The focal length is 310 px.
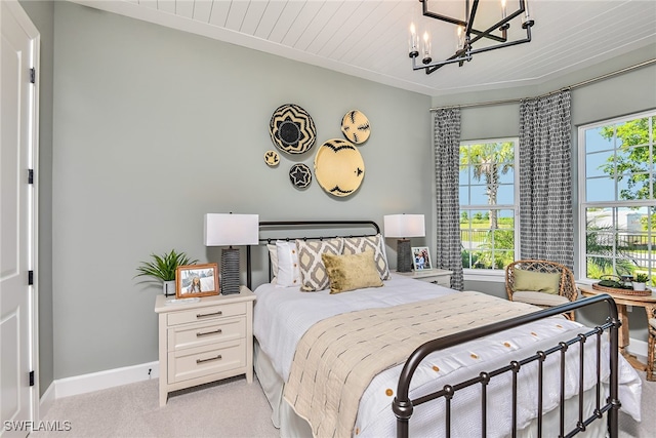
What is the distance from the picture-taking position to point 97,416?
206 cm

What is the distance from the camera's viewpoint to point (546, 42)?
2900 mm

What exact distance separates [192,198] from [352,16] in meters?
2.05

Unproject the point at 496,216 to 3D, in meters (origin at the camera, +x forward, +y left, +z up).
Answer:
(3.98, -2.18, 0.03)

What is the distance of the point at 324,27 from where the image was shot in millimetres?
2664

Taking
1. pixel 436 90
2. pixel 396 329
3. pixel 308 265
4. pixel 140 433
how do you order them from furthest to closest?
pixel 436 90, pixel 308 265, pixel 140 433, pixel 396 329

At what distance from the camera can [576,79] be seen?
11.2 ft

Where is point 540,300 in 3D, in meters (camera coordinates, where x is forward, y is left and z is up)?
(3.14, -2.17, -0.83)

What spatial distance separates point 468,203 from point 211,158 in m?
3.22

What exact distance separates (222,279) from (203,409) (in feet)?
3.02

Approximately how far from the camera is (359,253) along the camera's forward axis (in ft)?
9.10

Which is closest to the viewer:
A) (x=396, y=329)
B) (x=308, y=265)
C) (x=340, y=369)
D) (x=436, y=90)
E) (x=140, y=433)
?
(x=340, y=369)

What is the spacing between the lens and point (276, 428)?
196 cm

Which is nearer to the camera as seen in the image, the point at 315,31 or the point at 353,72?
the point at 315,31

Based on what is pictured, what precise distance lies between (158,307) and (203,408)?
0.78 metres

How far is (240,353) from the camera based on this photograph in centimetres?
243

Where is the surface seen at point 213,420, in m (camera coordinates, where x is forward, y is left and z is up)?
(2.04, 0.76, -1.33)

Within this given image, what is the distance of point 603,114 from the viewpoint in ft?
10.6

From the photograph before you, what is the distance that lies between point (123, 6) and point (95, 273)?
6.90ft

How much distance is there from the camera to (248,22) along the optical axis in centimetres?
260

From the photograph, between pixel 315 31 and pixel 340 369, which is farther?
pixel 315 31

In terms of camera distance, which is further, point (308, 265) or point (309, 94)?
point (309, 94)

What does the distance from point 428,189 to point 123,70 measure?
354 centimetres
